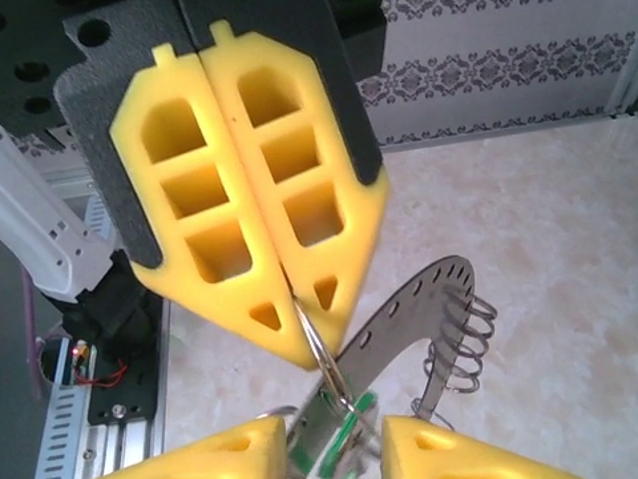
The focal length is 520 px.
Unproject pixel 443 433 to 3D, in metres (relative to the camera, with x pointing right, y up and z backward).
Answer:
(0.019, -0.030, -0.081)

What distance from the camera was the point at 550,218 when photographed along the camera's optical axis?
67.7 cm

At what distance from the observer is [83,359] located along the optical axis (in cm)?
60.2

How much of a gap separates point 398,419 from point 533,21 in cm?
77.1

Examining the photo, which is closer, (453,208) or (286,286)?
(286,286)

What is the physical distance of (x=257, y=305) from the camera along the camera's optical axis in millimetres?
98

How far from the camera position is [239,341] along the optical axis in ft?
1.98

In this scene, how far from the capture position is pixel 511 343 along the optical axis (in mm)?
572

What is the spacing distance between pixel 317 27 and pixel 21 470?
0.60 metres

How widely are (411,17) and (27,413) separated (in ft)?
2.19

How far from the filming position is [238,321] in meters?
0.10

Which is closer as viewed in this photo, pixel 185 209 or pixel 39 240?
pixel 185 209

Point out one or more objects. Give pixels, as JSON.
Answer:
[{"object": "green-headed key", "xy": [338, 435]}]

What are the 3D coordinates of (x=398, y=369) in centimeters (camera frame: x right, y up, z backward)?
(8.6, -14.1, -56.6)

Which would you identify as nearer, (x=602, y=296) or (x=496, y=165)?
(x=602, y=296)

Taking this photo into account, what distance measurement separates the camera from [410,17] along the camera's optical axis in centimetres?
69.3

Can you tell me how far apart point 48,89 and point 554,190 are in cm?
70.2

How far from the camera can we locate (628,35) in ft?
2.48
